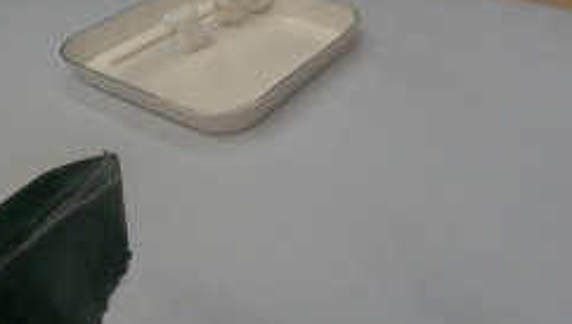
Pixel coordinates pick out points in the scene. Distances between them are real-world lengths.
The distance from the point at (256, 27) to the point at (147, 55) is 7.9 centimetres.
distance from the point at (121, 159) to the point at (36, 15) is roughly 21.7 centimetres
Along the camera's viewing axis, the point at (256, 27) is 37.0 centimetres out.
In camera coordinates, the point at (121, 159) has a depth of 26.6 centimetres.
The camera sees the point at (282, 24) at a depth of 37.0 centimetres.
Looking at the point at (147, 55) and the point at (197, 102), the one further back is the point at (147, 55).
